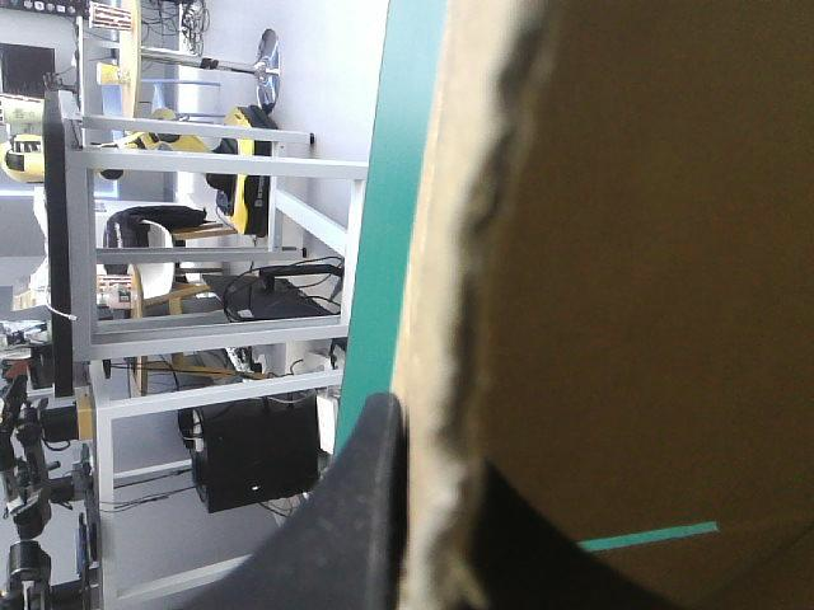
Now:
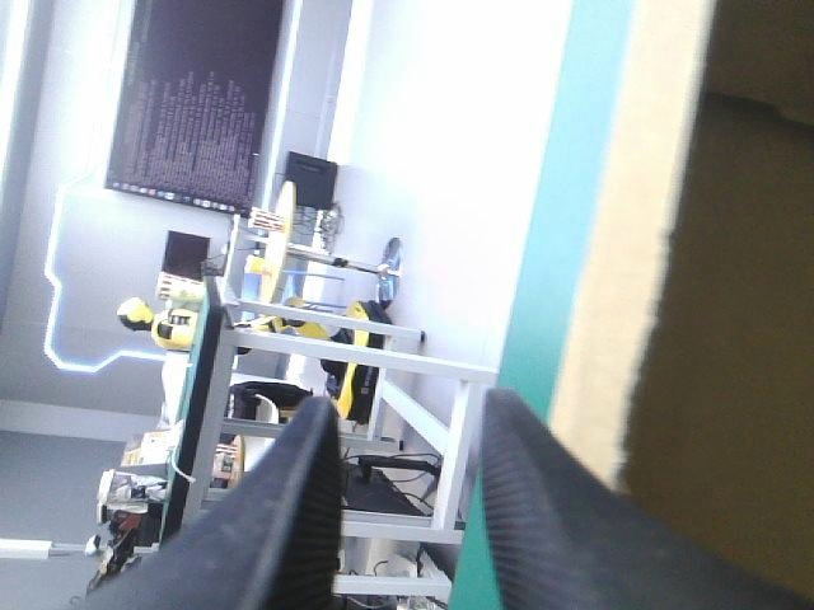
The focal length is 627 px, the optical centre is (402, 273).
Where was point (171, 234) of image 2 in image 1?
[4, 48]
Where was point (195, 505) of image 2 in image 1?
[84, 341]
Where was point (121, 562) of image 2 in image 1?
[16, 409]
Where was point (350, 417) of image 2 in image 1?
[248, 231]
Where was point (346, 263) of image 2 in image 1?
[216, 64]
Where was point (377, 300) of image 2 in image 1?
[258, 104]
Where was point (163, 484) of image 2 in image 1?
[42, 326]
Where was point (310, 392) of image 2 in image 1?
[203, 211]
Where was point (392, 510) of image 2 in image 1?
[301, 314]
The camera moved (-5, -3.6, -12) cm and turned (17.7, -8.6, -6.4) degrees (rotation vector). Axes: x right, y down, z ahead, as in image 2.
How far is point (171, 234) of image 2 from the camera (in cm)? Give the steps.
In image 1: (4, 48)
Lens distortion: small
With the camera's turn undone = (4, 48) rotated by (-17.7, 8.6, 6.4) degrees = (159, 227)
Shift in x = 159 - 171 = -12 px
Pixels from centre = 159 - 402 = -243 px
Depth = (focal length * move right - pixels from centre * move ahead) / shift = (627 * (-5) - (-243) * (-12)) / (-12) = (-3135 - 2916) / (-12) = -6051 / (-12) = 504.2 cm
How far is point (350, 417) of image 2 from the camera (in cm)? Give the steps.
In image 1: (248, 231)
Lens distortion: small
With the camera's turn undone = (248, 231) rotated by (-17.7, 8.6, 6.4) degrees = (338, 414)
Shift in x = 338 - 350 = -12 px
Pixels from centre = 338 - 402 = -64 px
Depth = (focal length * move right - pixels from centre * move ahead) / shift = (627 * (-5) - (-64) * (-12)) / (-12) = (-3135 - 768) / (-12) = -3903 / (-12) = 325.2 cm
